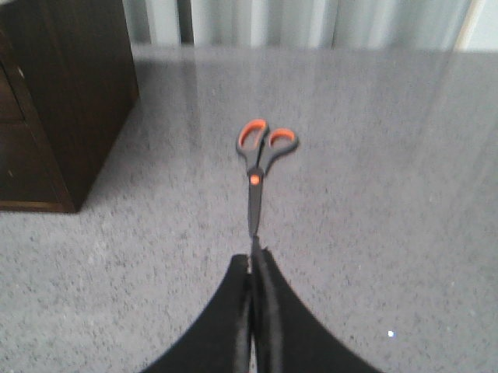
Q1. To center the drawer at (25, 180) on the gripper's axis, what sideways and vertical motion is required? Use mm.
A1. left: 212 mm and down: 59 mm

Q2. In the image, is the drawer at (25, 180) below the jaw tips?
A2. no

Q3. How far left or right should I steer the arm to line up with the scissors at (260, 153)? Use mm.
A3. right: 11 mm

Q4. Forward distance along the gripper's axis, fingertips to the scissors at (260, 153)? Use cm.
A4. 35.6 cm

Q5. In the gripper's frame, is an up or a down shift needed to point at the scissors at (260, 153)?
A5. down

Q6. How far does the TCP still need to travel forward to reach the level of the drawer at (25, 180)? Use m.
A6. 0.238 m

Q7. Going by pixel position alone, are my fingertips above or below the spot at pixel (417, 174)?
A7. below

